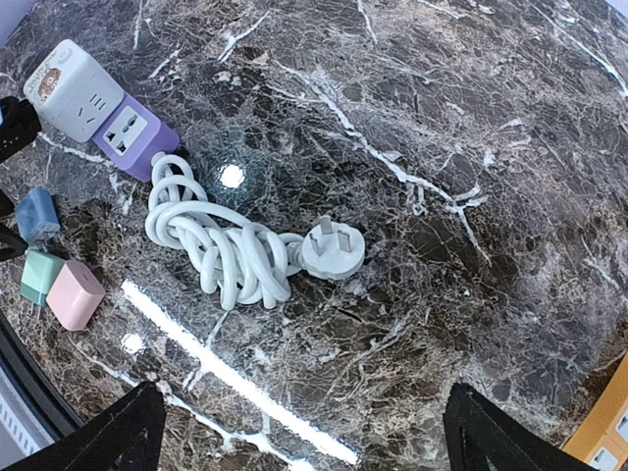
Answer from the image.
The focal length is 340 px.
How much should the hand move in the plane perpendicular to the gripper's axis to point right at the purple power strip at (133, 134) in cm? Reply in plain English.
Aiming the tool tip at the purple power strip at (133, 134) without moving forward requires 13.2 centimeters left and 5.9 centimeters up.
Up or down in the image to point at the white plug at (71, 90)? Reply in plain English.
Aiming the end effector at the white plug at (71, 90) requires, in the camera image, a move up.
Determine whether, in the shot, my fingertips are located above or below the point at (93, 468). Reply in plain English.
In the shot, the fingertips are above the point at (93, 468).
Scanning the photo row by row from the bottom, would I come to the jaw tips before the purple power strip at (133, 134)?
Yes.
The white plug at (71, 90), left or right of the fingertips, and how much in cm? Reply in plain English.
The left/right gap between the gripper fingers and the white plug at (71, 90) measures 16.6 centimeters left.
